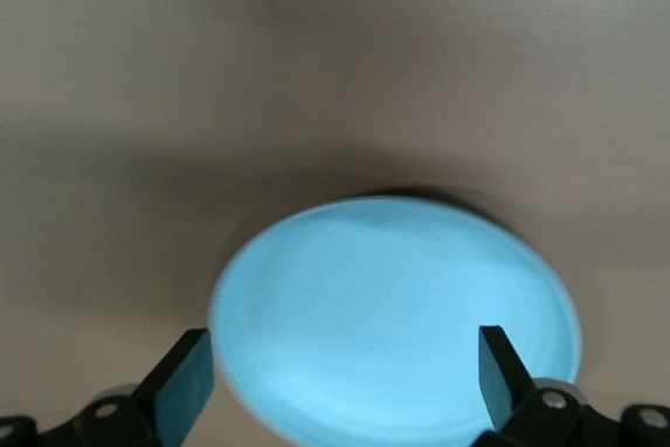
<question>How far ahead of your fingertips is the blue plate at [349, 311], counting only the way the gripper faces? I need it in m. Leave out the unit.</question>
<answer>0.096</answer>
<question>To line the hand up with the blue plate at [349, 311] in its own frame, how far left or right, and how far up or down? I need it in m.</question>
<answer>0.005 to the left / 0.035 down</answer>
